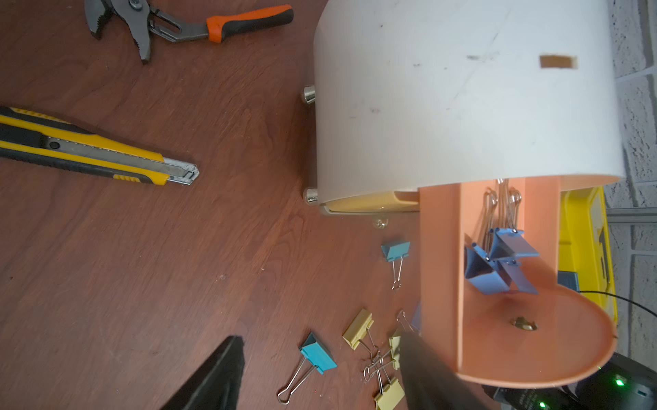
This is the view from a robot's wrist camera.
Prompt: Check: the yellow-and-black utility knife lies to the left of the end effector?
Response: yep

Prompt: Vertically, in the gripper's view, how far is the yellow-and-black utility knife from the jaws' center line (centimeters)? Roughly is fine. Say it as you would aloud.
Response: up: five centimetres

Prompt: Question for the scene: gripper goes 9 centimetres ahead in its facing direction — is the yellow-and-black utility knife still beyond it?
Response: yep

